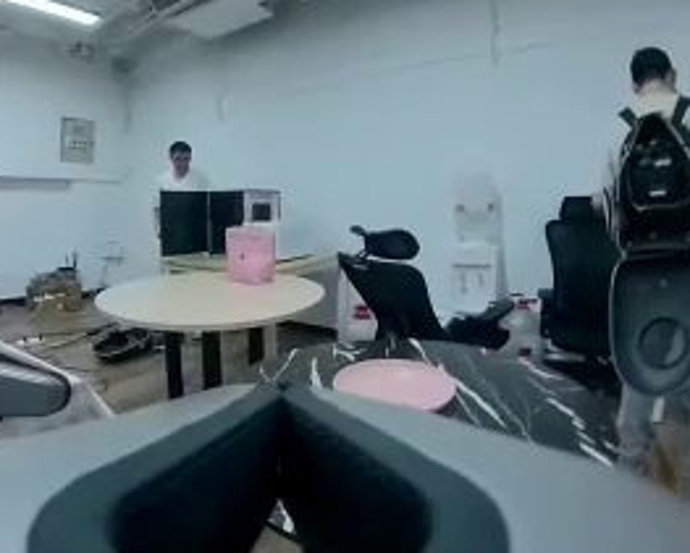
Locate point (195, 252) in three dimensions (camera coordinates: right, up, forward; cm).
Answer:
(-107.5, 15.0, 274.6)

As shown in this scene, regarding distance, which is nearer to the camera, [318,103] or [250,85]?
[318,103]

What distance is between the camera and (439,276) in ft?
8.941

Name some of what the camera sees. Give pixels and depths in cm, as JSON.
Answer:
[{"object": "plate", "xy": [394, 386], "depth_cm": 89.3}]

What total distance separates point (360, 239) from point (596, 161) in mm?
1660

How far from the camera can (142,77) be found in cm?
409.9

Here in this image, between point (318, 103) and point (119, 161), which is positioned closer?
point (318, 103)

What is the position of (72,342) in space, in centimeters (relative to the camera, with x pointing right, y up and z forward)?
(-223.6, -63.4, 288.9)

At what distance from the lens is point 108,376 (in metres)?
2.390

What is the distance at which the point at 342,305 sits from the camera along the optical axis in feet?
9.762

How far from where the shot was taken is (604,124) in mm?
2112

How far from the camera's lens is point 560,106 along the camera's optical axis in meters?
2.218

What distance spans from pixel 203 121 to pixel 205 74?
518 millimetres

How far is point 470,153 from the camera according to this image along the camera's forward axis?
251.8cm

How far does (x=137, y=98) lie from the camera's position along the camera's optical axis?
4188mm

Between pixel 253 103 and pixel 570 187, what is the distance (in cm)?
267.3

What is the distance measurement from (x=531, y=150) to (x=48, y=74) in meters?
4.941

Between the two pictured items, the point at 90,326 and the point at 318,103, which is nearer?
the point at 318,103
